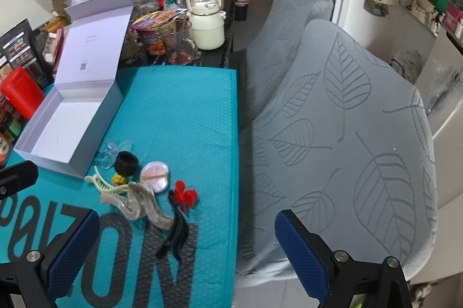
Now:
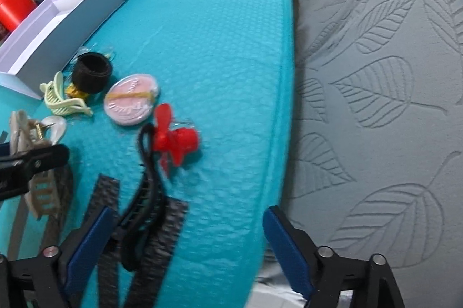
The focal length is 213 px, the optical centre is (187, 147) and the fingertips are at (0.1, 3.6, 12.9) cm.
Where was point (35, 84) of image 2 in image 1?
[79, 168]
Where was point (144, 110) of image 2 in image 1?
[165, 184]
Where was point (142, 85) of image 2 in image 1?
[160, 169]
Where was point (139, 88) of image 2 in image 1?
[158, 171]
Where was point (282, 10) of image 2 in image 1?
[231, 103]
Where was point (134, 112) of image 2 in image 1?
[159, 186]
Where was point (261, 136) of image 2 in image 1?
[226, 186]
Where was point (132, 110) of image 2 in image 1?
[158, 185]
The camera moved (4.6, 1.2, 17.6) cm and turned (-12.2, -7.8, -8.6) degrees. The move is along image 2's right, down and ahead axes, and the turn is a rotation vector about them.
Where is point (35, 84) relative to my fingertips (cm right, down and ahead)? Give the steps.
In image 1: (79, 168)
Lens distortion: too large to triangulate
Estimated depth: about 21.9 cm
Right of the camera: about -20.2 cm
Down from the camera: about -8.5 cm
Offset = (right, down, depth) - fingertips = (-20.2, -8.5, 21.9) - (0.1, 3.6, 12.9) = (-20.3, -12.1, 9.0) cm
Would closing now pinch that exact spot? no
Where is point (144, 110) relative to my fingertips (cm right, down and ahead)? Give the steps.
In image 1: (165, 184)
Lens distortion: small
Corrected for the turn = (165, 184) rotated by (12.2, 7.8, 8.6) degrees = (192, 137)
Parallax in x = 192 - 144 = 48 px
Pixels from centre = 192 - 187 = 5 px
Depth = (focal length * move right - pixels from centre * move ahead) / parallax = (213 * 4.6 - 5 * 17.6) / 48 = (979.8 - 88) / 48 = 891.8 / 48 = 18.6 cm
Right of the camera: about -3.9 cm
Down from the camera: about -3.3 cm
Offset = (right, down, depth) - fingertips = (-3.9, -3.3, 18.6) - (0.1, 3.6, 12.9) = (-4.0, -6.9, 5.7) cm
Would closing now pinch that exact spot? no
